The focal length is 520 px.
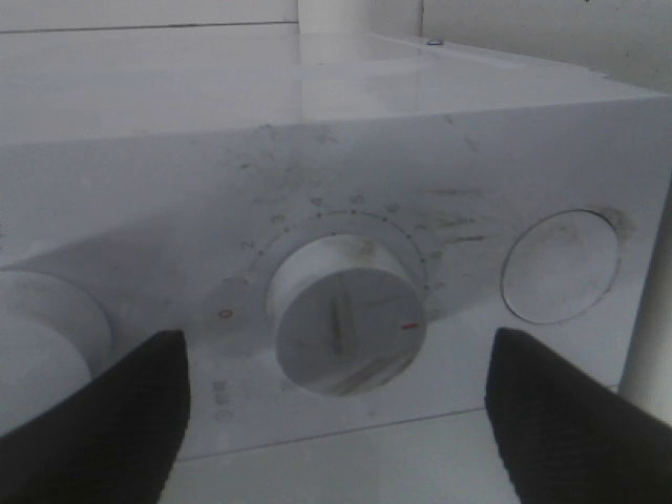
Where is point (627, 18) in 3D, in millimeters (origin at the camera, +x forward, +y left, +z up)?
(178, -98, 72)

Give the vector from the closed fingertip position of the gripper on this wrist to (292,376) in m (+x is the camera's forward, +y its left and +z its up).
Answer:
(0.002, 0.010, -0.002)

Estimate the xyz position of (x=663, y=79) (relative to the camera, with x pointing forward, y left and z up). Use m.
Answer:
(0.165, -0.102, 0.048)

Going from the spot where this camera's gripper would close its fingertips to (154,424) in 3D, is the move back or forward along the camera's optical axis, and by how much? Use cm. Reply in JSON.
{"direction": "back", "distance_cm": 2.1}

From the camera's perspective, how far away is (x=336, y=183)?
123mm

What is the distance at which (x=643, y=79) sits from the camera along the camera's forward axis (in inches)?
6.81

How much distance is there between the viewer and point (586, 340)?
159mm

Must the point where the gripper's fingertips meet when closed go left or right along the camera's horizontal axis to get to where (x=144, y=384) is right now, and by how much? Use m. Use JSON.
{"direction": "left", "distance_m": 0.034}

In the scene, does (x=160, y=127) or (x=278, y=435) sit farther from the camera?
(x=278, y=435)

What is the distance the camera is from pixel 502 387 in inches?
4.41

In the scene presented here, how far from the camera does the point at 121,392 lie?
88mm

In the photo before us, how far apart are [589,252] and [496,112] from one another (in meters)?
0.051

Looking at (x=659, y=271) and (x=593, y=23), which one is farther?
(x=593, y=23)

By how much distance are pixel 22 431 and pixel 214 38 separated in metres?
0.838

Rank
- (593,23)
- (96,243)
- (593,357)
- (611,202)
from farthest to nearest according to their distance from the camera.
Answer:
1. (593,23)
2. (593,357)
3. (611,202)
4. (96,243)

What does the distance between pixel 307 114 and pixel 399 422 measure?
9.5 centimetres

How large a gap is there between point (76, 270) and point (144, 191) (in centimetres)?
2.4

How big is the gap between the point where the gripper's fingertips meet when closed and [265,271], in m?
0.029

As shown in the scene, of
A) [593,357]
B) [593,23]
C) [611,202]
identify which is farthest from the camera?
[593,23]

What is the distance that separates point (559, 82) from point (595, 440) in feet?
0.361

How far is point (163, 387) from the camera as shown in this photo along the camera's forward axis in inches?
4.07

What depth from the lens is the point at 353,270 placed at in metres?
0.117

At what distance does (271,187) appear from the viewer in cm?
12.1

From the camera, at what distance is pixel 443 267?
13.8 cm

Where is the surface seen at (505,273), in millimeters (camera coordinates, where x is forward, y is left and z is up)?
(143, -46, -11)

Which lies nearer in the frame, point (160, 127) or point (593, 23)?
point (160, 127)

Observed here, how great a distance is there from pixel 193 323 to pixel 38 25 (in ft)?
2.690
